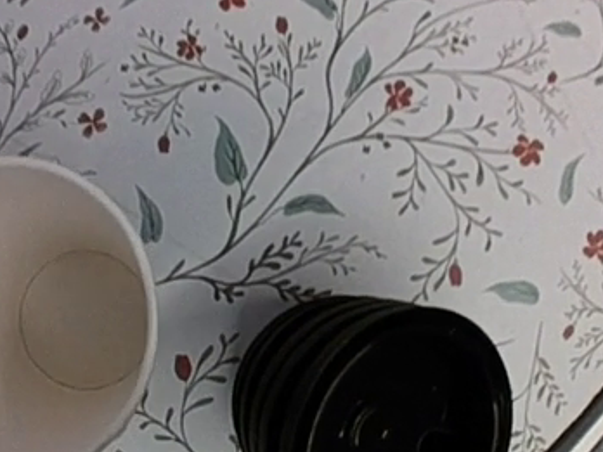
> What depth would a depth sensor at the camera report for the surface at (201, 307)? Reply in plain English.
Maybe 255 millimeters.
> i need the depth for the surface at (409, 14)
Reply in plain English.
292 millimeters, roughly.
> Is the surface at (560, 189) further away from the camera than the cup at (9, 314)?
Yes.
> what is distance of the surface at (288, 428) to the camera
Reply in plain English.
Maybe 159 millimeters.
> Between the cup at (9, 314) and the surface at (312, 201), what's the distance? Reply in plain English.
About 143 millimeters, straight-line.
